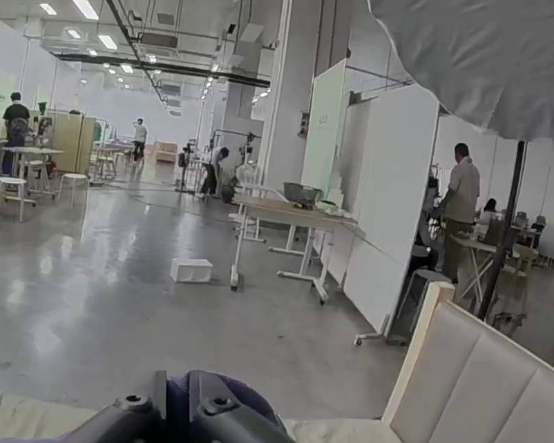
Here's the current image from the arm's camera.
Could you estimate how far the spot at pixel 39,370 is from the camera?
Maybe 1.45 m.
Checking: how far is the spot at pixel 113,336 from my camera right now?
Roughly 1.96 m from the viewpoint.
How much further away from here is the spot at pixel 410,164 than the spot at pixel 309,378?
About 0.60 m further away.
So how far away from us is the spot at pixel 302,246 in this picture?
4.92 m or so.
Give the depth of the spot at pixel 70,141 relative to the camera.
Close to 5.69 m.
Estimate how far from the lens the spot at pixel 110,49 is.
About 6.43 m.
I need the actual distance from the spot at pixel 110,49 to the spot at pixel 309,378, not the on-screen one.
They're about 6.85 m apart.
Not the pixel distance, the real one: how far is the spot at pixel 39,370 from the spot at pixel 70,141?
Approximately 5.24 m.
